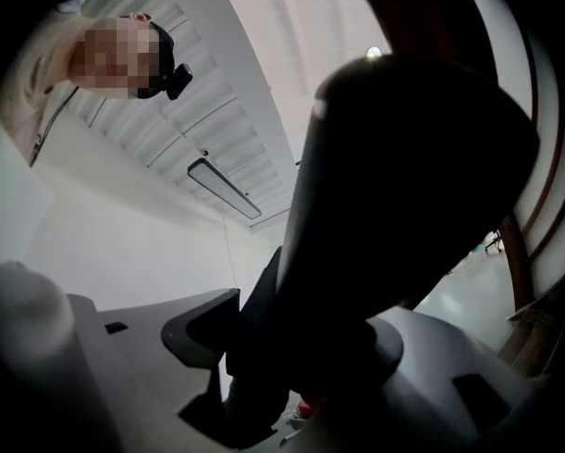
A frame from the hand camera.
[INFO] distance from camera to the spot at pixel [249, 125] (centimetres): 116.0
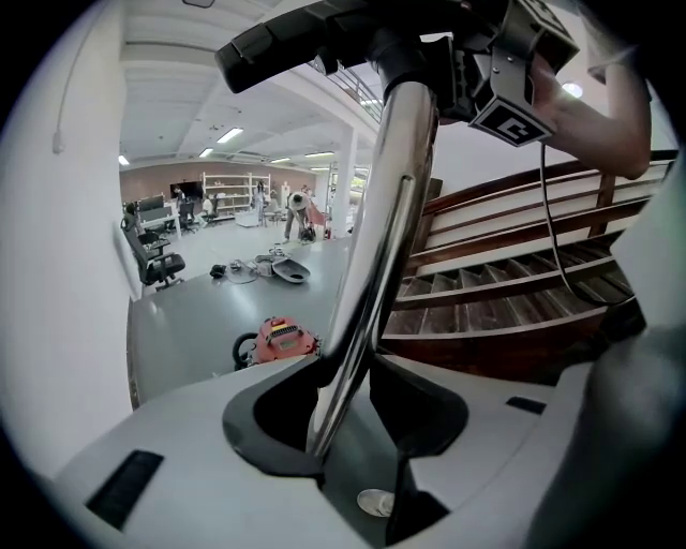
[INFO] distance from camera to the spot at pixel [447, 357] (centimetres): 76.8
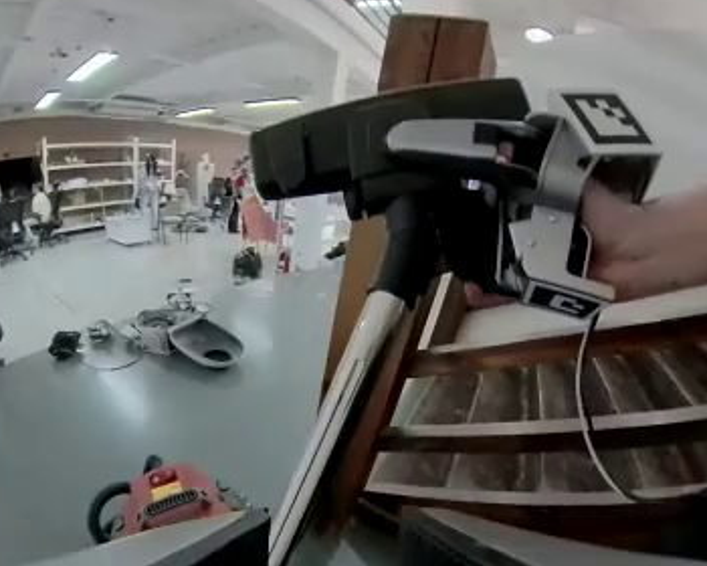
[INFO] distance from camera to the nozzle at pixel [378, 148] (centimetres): 24.8
